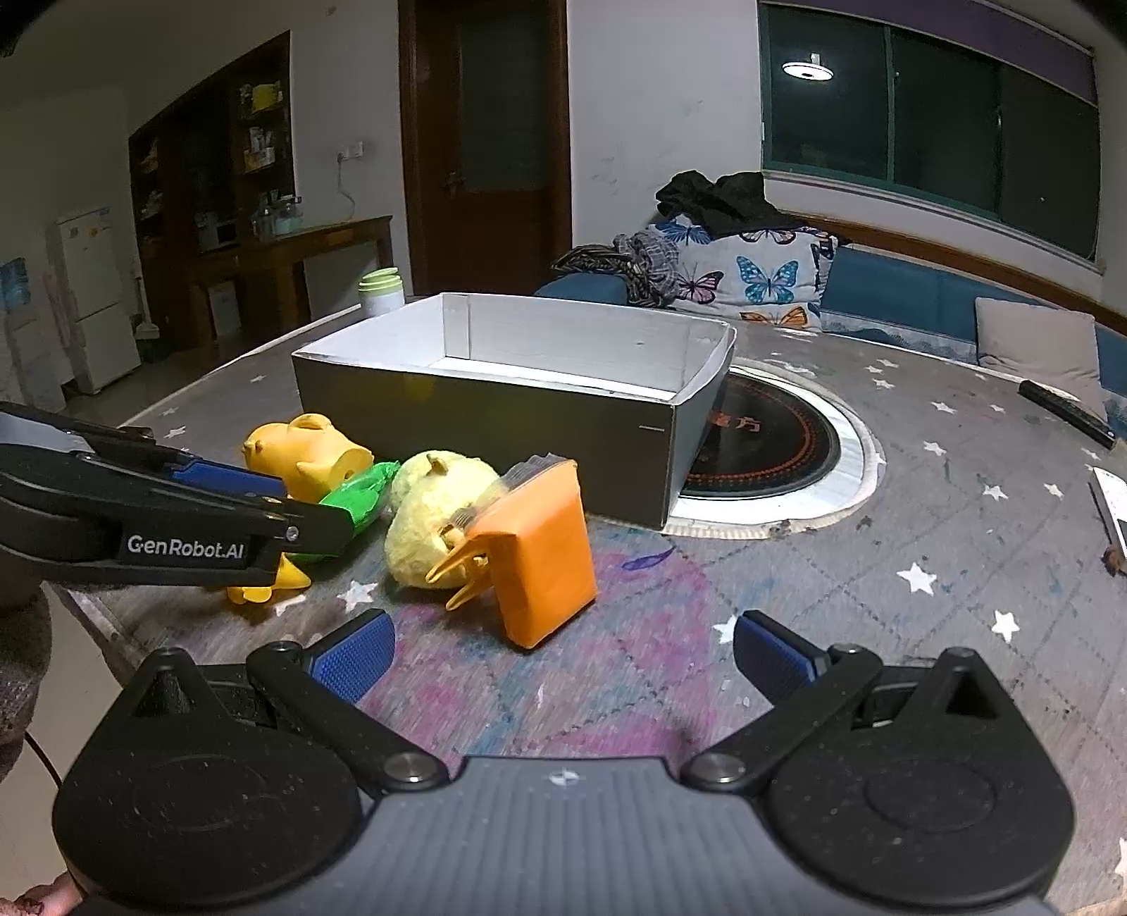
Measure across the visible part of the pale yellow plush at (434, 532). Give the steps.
Real span ≈ 6.1 cm
Opposite edges: (417, 587), (458, 456)
Span in pixels = √((458 - 417)² + (587 - 456)²) = 137 px
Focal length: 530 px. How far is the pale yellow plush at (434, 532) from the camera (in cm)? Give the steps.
Depth = focal length × real span / span in pixels = 530 × 6.1 / 137 = 23.6 cm
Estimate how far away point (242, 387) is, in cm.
50.0
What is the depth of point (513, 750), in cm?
16.8
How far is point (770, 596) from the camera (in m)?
0.228
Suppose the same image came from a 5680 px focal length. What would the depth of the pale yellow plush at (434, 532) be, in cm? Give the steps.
Depth = focal length × real span / span in pixels = 5680 × 6.1 / 137 = 252.9 cm
